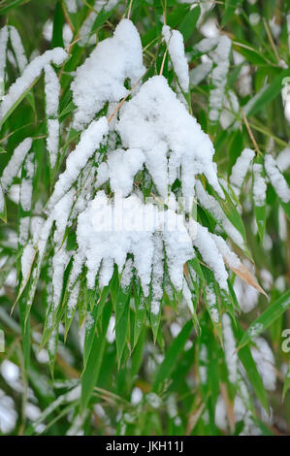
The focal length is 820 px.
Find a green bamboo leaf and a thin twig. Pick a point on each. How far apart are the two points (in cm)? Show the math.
Green bamboo leaf: at (94, 359), depth ~ 79.4 cm
Thin twig: at (250, 134), depth ~ 78.5 cm
Gap in the image plane ~ 26.4 cm
Depth gap = 79.4 - 78.5 = 0.9 cm
Distance = sqrt(gap in the image plane**2 + depth gap**2) = sqrt(26.4**2 + 0.9**2) = 26.4 cm
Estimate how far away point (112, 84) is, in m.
0.676
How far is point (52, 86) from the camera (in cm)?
72.7
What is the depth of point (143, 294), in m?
0.652
